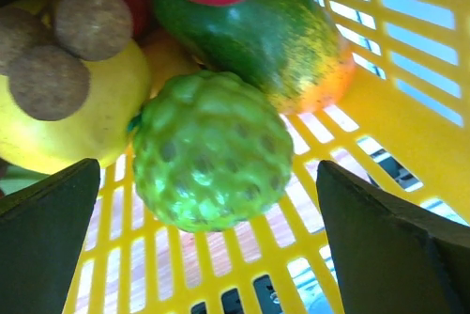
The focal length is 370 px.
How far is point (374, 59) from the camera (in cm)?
19.5
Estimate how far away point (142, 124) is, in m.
0.163
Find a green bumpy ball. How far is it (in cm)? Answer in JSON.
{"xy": [213, 143], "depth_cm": 14.5}
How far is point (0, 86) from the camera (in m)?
0.135
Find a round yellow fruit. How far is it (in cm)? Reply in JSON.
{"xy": [42, 147], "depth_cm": 14.5}
